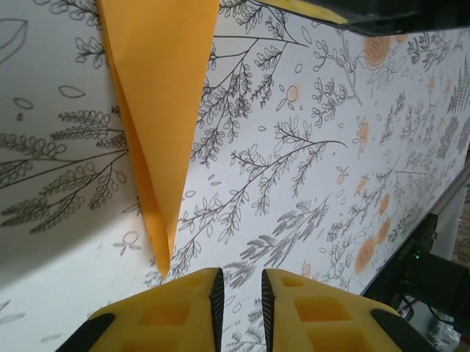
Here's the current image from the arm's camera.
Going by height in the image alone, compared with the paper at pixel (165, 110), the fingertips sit lower.
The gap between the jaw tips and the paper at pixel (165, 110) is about 0.07 meters.
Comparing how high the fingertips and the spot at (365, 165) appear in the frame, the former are lower.
